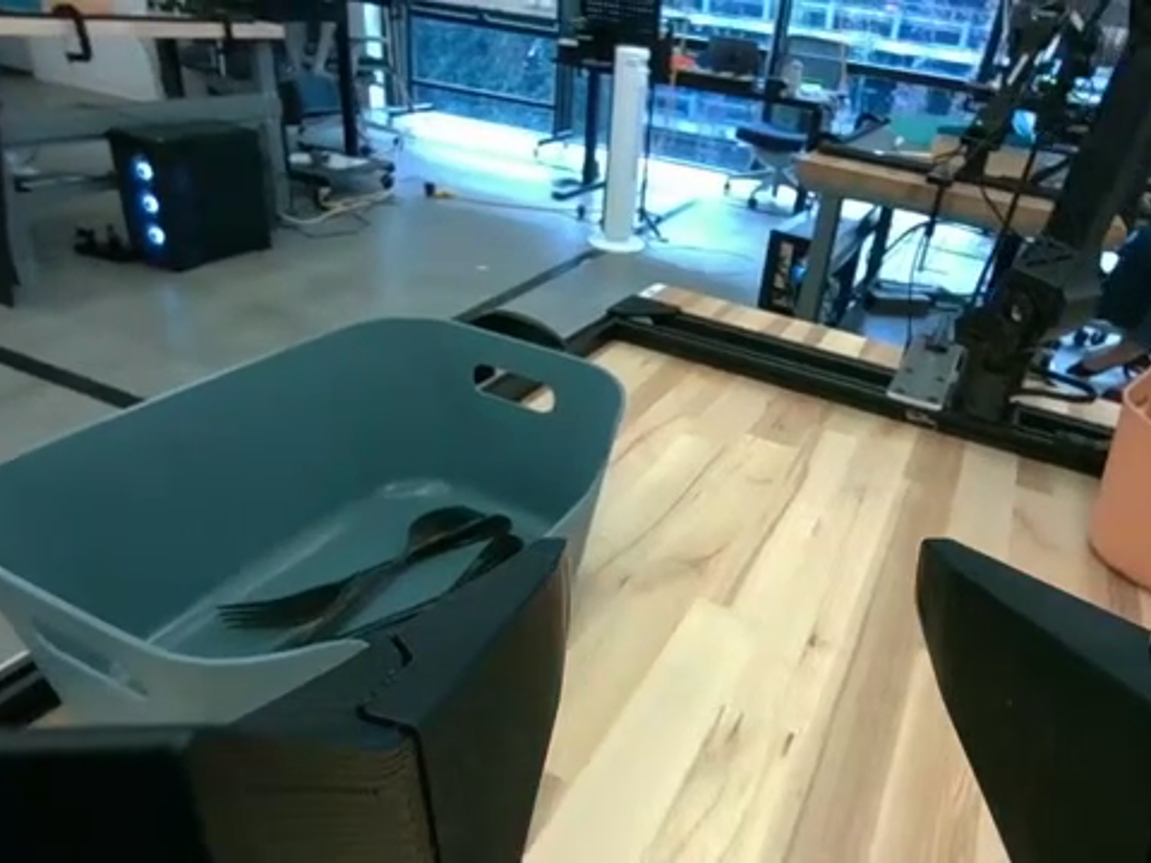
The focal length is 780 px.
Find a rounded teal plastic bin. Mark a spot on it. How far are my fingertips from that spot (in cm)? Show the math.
Where the fingertips would meet: pixel (746, 574), depth ≈ 11.0 cm
Rounded teal plastic bin: pixel (248, 487), depth ≈ 41.7 cm
Ahead = object depth - fingertip depth = 41.7 - 11.0 = 30.7 cm
Right of the fingertips ≈ -24.0 cm
Down from the fingertips ≈ 0.7 cm
Total distance = √(ahead² + right² + down²) = √(30.7² + (-24.0)² + 0.7²) = 39.0 cm
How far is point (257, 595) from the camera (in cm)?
42.1
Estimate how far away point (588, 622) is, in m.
0.44
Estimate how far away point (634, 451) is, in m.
0.61
